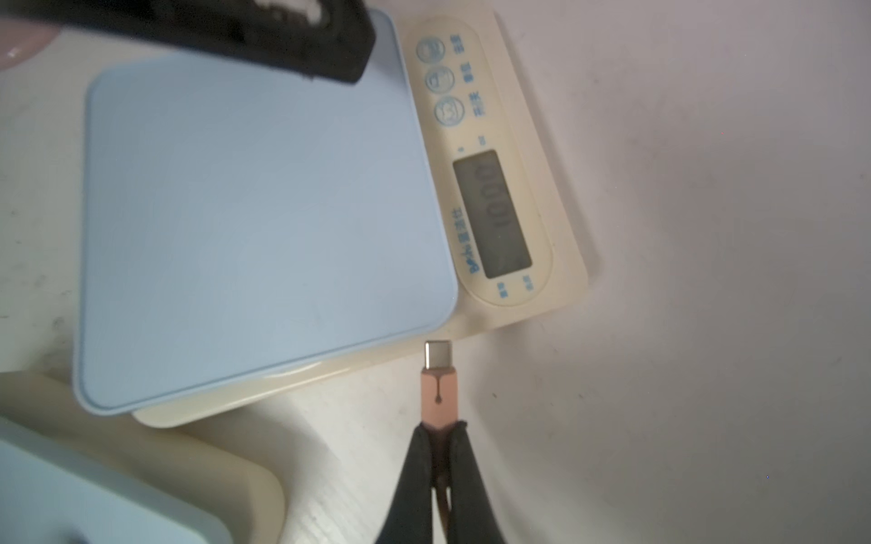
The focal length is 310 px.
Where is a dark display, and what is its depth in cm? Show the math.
Pixel: (488, 202)
Opposite edges: (474, 155), (509, 272)
Size in the image = sqrt((509 - 474)^2 + (272 - 155)^2) = 122 px
Physical size: about 5.4 cm
Depth = focal length * physical size / size in the image = 310 * 5.4 / 122 = 13.7 cm
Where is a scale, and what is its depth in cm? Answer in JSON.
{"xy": [521, 273], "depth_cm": 13.3}
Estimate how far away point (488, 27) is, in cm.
15.4
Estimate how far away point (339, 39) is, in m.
0.074
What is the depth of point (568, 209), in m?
0.139
